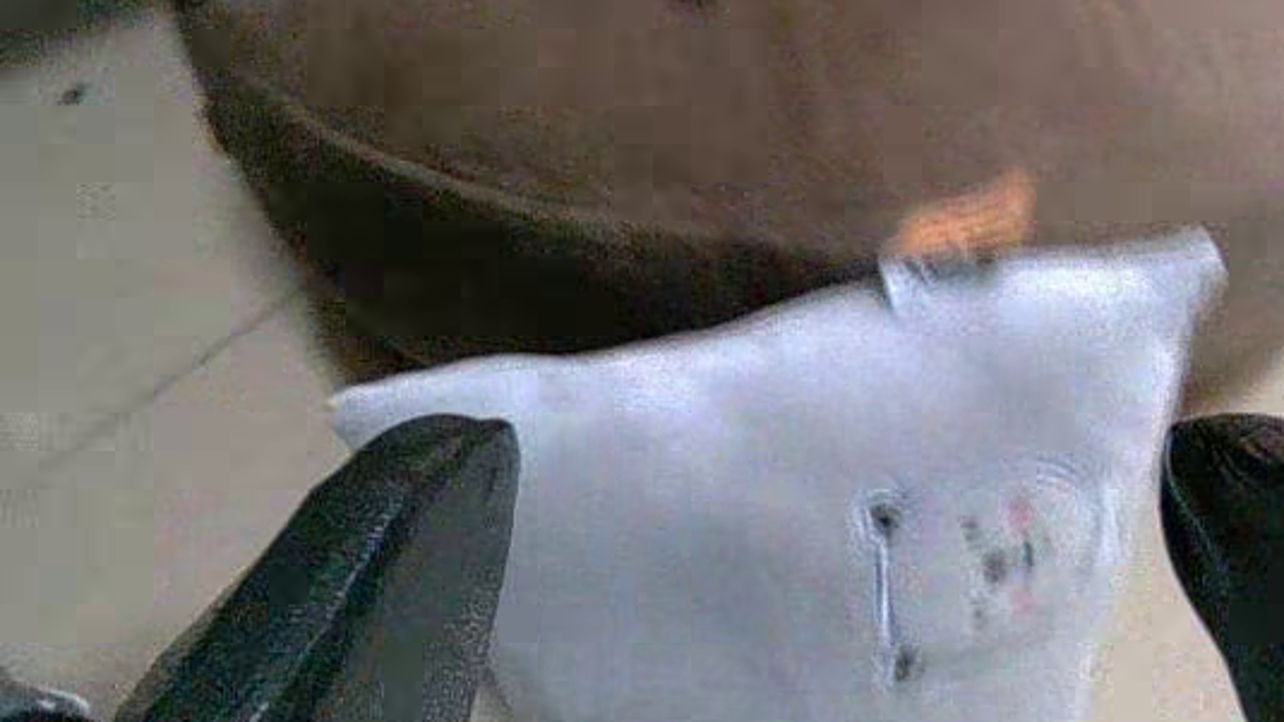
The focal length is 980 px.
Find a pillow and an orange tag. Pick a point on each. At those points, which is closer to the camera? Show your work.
Pillow: pixel (824, 528), depth ≈ 30.7 cm
Orange tag: pixel (990, 219), depth ≈ 35.3 cm
Compare the depths: 30.7 < 35.3
Closer to the camera: pillow
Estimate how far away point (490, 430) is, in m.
0.10
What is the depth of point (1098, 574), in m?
0.33
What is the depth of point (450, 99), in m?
0.39
